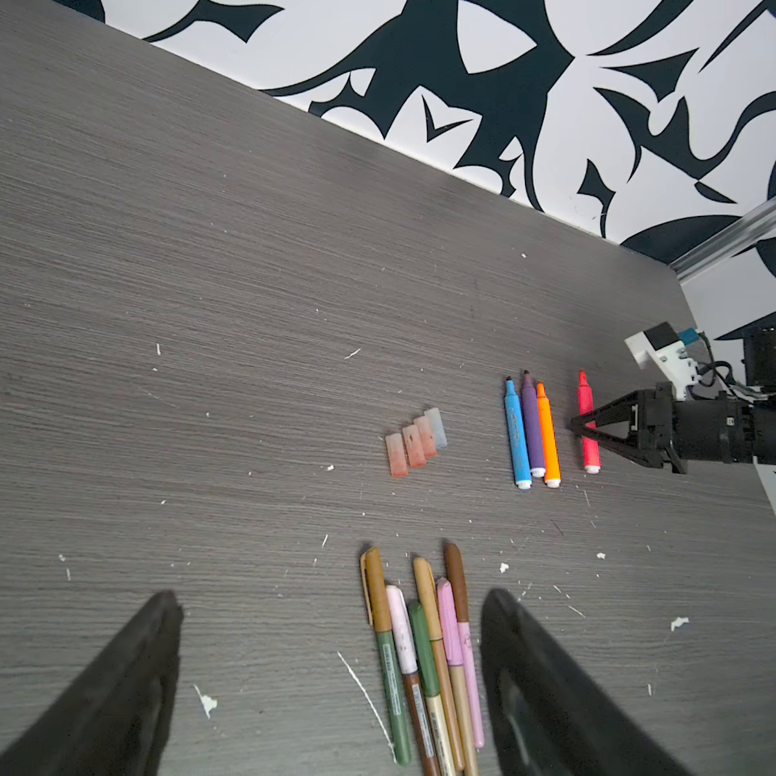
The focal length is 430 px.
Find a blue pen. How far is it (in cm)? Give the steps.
Position in the image: (511, 394)
Endpoints: (509, 377), (524, 489)
Span in pixels = sqrt((524 - 509)**2 + (489 - 377)**2) = 113 px
Physical span ~ 12.1 cm
Distance = focal length * physical span / span in pixels = 430 * 12.1 / 113 = 46.0 cm
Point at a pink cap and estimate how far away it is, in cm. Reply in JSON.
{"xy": [442, 586], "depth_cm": 37.1}
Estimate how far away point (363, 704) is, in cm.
32.2
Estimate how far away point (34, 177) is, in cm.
39.4
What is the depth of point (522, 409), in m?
0.512
